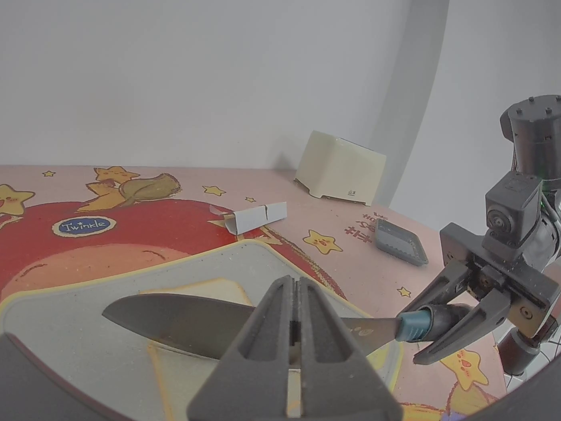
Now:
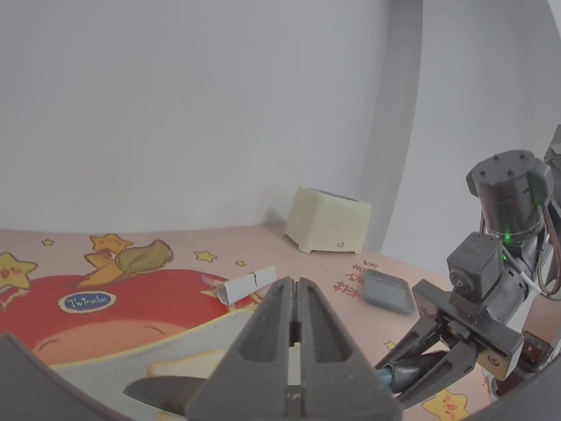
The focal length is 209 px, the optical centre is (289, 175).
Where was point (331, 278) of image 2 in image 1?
[342, 223]
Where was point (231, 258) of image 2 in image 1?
[240, 194]
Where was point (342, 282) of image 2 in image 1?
[353, 227]
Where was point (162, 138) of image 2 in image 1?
[174, 67]
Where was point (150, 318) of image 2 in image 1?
[151, 243]
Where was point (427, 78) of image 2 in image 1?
[451, 41]
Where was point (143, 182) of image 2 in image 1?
[152, 112]
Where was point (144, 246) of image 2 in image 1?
[150, 178]
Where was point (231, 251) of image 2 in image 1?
[241, 189]
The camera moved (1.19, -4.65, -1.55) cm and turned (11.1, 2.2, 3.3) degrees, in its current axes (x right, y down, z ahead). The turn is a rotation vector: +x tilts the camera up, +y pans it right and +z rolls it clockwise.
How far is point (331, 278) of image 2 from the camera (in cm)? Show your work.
In image 1: (342, 223)
Lens distortion: too large to triangulate
Estimated depth ~ 40.0 cm
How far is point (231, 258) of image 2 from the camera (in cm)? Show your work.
In image 1: (240, 194)
Lens distortion: too large to triangulate
Estimated depth ~ 37.2 cm
